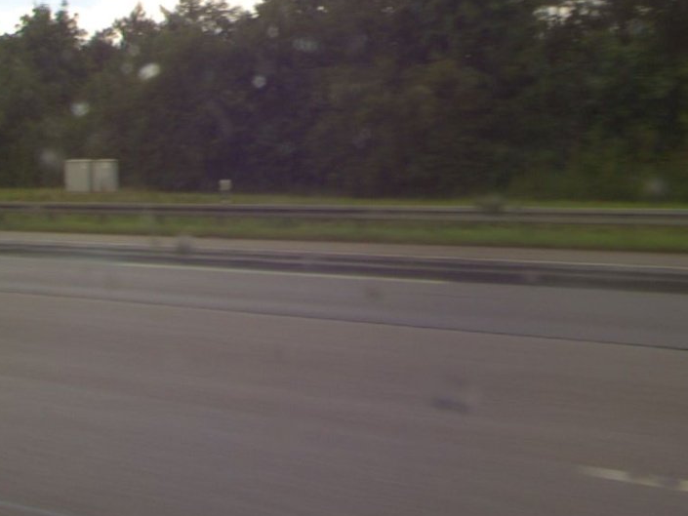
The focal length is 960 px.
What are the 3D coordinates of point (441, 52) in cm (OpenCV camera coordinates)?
(348, -715, 3441)

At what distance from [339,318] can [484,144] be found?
2319 centimetres

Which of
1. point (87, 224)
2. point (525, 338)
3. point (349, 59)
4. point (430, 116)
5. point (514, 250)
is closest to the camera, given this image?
point (525, 338)

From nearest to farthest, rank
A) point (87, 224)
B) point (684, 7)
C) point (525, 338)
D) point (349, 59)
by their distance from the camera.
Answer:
point (525, 338)
point (87, 224)
point (684, 7)
point (349, 59)

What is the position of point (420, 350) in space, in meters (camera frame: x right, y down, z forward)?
(0.64, 0.76, 8.42)

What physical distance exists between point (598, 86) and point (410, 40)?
8550 millimetres

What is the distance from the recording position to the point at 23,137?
42582 mm

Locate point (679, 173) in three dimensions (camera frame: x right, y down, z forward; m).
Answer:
(10.03, -2.50, 29.48)

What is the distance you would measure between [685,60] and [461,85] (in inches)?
319

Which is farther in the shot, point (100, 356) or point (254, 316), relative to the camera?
point (254, 316)

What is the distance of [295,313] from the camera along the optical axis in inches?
407

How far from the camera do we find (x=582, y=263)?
1635 centimetres

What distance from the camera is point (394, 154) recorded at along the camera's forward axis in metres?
32.5

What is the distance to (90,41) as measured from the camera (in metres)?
54.2

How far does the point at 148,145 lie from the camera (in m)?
37.8

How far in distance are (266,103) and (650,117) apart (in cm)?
1546

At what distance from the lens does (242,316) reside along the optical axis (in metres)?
10.1

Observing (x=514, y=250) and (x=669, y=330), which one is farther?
(x=514, y=250)

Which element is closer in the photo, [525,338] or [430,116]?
[525,338]

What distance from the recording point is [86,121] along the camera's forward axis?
39.3 metres

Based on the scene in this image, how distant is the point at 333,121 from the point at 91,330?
2640cm

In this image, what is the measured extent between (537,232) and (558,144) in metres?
15.3

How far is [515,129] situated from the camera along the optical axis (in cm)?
3259
